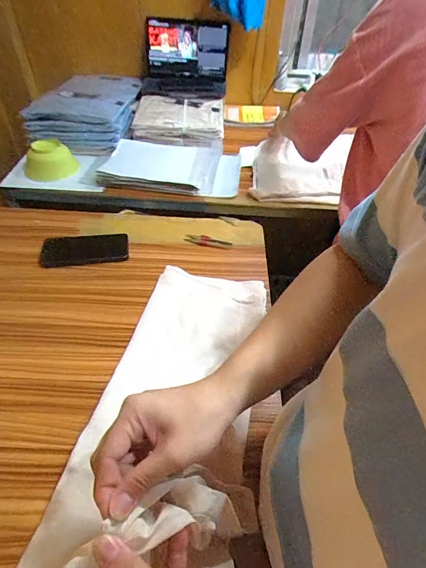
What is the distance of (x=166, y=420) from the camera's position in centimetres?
29.3

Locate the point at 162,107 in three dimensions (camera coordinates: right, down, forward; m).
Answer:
(-0.148, -0.519, 1.027)

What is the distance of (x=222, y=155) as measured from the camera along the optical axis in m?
1.011

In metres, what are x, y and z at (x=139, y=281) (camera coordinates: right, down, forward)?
(-0.137, -0.006, 0.655)

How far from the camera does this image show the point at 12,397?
0.484 m

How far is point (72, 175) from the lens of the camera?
0.889 metres

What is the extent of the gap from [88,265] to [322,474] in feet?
1.796

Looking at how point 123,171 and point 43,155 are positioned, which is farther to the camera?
point 123,171

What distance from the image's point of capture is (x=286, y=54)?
48.21 inches

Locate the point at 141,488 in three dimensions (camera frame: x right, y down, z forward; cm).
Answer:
(-5.7, 16.2, 27.7)

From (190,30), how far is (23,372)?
1.126 metres

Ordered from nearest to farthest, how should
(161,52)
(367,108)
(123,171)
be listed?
(367,108), (123,171), (161,52)

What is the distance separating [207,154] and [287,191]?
26.1 cm

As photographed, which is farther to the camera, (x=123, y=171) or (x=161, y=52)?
(x=161, y=52)

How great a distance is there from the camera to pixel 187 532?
0.284 meters

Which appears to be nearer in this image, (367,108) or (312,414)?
(312,414)

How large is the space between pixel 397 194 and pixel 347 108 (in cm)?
39.2

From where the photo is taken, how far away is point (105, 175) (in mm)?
835

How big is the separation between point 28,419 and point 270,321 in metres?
0.350

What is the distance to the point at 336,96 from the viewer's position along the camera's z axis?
61.3 centimetres

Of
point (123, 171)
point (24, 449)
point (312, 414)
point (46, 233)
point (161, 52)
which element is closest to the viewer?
point (312, 414)

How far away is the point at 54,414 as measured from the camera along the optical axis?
0.470m

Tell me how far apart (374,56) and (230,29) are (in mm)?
786
